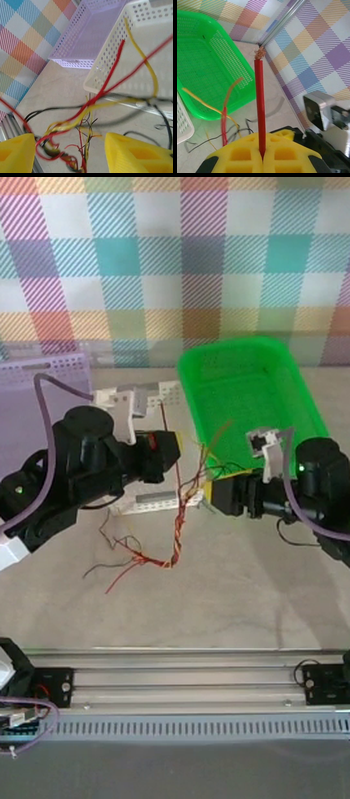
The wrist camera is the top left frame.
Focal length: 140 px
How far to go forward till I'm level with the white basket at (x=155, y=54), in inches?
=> ~11.7 inches
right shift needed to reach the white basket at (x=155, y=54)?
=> Yes
